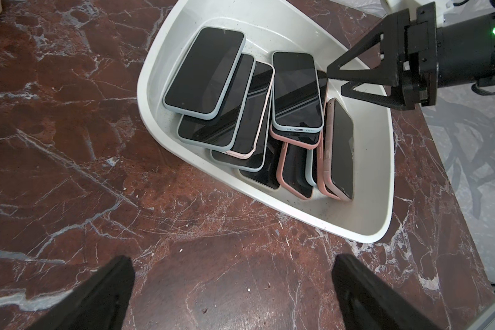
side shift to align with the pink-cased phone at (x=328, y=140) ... right by 14.9 cm
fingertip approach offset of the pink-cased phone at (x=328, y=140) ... 23.2 cm
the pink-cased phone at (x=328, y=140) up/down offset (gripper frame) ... down by 5.1 cm
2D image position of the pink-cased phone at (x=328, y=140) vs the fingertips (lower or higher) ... higher
